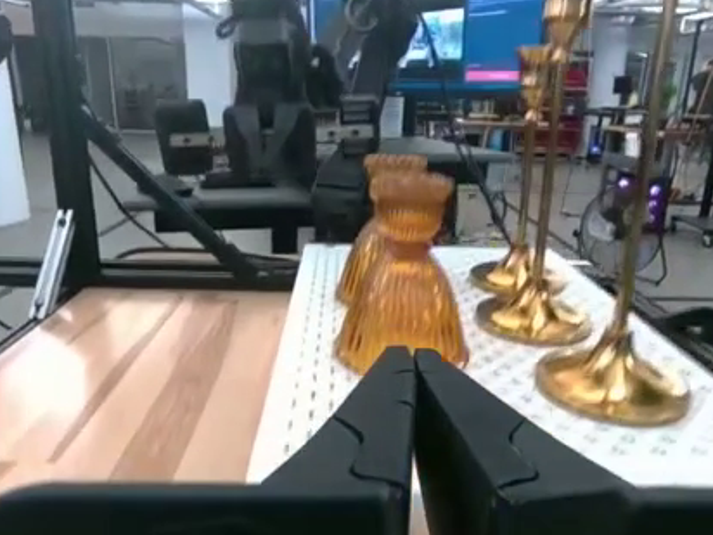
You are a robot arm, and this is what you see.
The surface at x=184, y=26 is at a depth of 4.010 m.
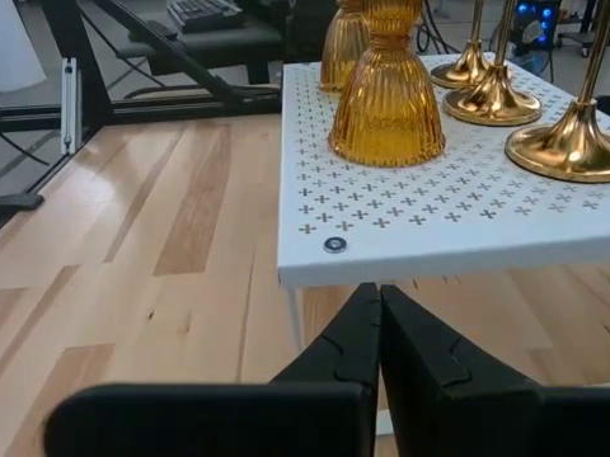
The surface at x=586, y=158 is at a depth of 0.193 m.
